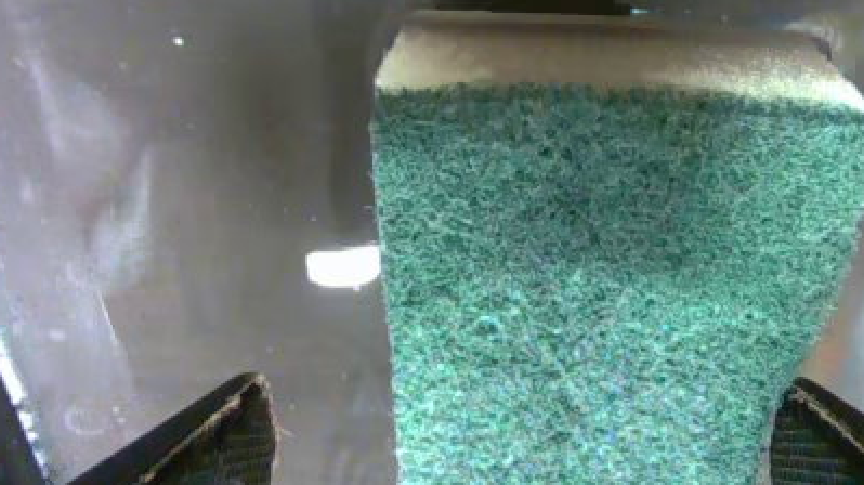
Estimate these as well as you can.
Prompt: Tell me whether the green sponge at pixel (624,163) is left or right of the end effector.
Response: Right.

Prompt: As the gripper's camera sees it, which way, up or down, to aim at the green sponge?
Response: Up.

